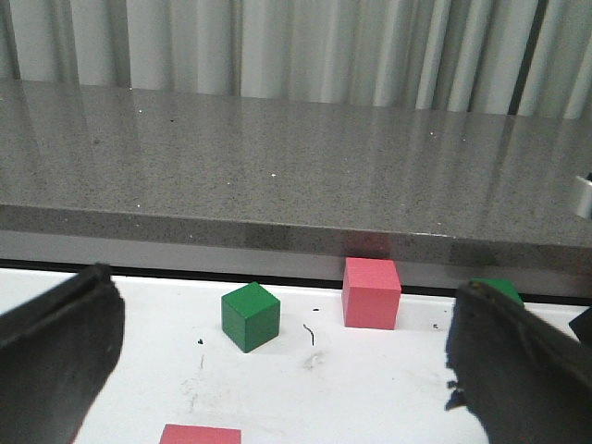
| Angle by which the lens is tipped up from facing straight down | 60 degrees |
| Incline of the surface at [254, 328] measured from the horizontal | 89 degrees |
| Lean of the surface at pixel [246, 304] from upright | 89 degrees |
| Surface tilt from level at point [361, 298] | 90 degrees |
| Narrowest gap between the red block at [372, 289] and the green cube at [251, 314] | 3.1 in |
